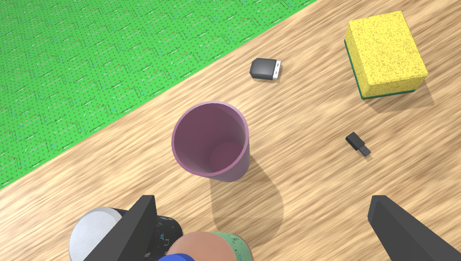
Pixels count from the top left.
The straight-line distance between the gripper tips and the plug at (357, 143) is 10.4 in.
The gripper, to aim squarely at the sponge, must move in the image up.
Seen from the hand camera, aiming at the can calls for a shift down.
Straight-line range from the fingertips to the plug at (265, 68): 12.3 in.
